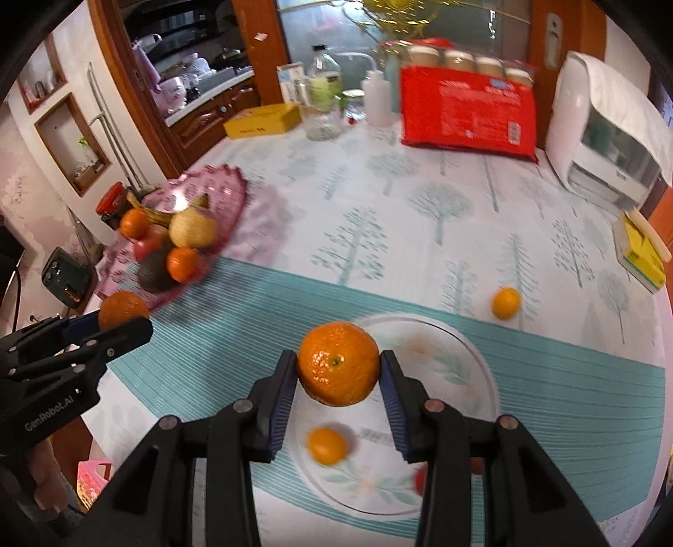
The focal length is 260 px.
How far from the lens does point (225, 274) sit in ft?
1.026

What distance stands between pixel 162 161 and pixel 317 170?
43.13 inches

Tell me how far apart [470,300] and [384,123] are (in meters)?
0.436

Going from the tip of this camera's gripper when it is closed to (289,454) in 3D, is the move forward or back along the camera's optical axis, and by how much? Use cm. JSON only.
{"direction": "forward", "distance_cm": 6.9}

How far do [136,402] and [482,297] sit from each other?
443 mm

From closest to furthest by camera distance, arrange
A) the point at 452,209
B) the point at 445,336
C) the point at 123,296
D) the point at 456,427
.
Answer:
the point at 456,427 → the point at 123,296 → the point at 445,336 → the point at 452,209

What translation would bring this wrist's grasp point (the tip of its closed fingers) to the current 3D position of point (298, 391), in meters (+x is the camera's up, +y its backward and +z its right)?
(-0.060, -0.100, -0.038)

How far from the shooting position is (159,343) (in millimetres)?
273

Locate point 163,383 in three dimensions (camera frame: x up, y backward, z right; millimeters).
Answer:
(-113, -244, -210)

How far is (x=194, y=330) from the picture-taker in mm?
275

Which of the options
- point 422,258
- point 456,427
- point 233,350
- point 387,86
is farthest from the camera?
point 387,86

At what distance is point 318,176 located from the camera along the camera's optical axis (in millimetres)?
393

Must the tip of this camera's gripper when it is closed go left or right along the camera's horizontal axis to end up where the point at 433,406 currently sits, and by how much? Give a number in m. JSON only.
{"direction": "right", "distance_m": 0.030}

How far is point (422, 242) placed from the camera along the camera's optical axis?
299 mm

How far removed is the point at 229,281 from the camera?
0.306 m

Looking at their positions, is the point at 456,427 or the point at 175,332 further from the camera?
the point at 175,332

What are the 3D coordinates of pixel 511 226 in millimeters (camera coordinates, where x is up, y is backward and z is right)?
(90, -297, 248)

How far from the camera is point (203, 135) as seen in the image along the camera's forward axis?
116.0cm

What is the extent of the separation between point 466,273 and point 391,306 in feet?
0.326

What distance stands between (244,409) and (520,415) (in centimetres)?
25.2

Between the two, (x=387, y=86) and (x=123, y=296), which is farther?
(x=387, y=86)

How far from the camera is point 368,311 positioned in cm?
26.3

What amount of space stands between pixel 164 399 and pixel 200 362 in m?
0.070

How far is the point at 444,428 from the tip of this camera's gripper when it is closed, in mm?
73

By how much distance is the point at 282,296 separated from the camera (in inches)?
11.22

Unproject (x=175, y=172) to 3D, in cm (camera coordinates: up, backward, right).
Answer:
(59.8, -102.6, -82.9)
